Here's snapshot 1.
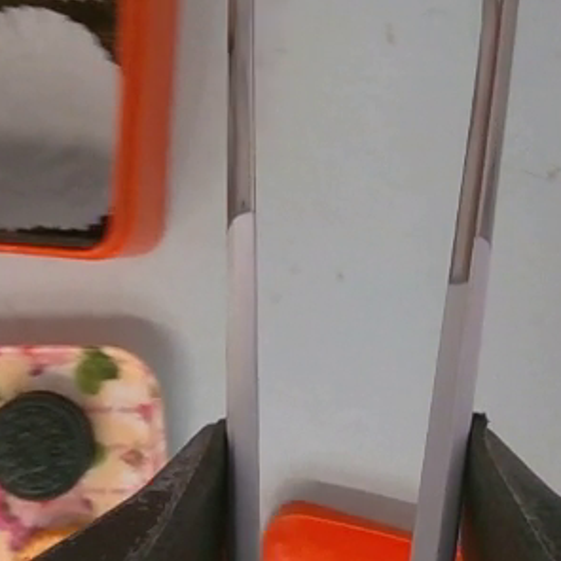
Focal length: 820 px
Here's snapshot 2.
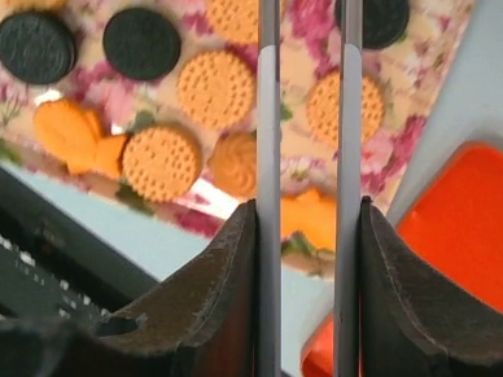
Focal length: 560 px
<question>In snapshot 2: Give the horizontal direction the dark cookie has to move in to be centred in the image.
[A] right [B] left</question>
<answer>A</answer>
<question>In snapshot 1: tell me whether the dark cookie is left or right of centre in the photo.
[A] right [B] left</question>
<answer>B</answer>
